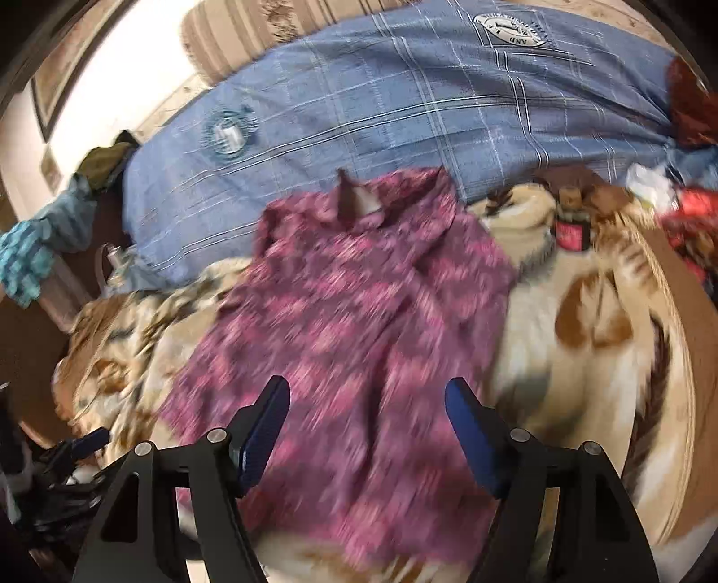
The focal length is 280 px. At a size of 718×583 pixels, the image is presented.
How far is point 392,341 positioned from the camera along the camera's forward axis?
0.904 feet

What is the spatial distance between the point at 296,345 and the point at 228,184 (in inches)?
15.83

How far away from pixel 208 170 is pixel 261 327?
401mm

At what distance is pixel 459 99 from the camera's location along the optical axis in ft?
1.087

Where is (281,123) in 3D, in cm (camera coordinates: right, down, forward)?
(-15.0, -33.9, 41.4)

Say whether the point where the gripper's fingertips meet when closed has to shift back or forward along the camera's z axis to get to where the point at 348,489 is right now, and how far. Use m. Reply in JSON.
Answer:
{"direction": "forward", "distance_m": 0.062}

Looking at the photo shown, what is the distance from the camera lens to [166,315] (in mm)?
492

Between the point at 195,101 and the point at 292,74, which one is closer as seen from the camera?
the point at 292,74

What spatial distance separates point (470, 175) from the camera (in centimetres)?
37.7

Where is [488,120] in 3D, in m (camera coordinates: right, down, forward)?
(0.201, -0.297, 0.333)

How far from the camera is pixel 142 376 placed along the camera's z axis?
0.400 metres

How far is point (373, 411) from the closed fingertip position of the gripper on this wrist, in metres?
0.115

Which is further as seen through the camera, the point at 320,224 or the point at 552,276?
the point at 320,224

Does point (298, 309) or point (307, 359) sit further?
point (298, 309)

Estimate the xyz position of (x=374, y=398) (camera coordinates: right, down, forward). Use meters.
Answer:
(0.011, 0.082, 0.237)

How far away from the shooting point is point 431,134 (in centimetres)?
36.9

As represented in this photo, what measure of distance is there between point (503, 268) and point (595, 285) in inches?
4.54

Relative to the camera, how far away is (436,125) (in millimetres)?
360

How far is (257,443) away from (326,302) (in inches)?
11.52

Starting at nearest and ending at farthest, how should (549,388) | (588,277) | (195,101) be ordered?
(549,388) → (588,277) → (195,101)

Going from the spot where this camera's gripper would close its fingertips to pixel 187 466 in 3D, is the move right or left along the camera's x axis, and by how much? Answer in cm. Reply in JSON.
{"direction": "left", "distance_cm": 5.0}

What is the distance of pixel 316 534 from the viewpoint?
175 millimetres

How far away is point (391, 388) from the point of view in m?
0.233

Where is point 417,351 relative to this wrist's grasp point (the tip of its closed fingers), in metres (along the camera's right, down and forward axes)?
(0.050, 0.006, 0.127)

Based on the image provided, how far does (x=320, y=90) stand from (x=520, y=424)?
56.0 cm

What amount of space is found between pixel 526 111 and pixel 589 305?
0.331 metres

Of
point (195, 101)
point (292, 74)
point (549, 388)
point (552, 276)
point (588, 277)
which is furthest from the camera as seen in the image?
point (195, 101)
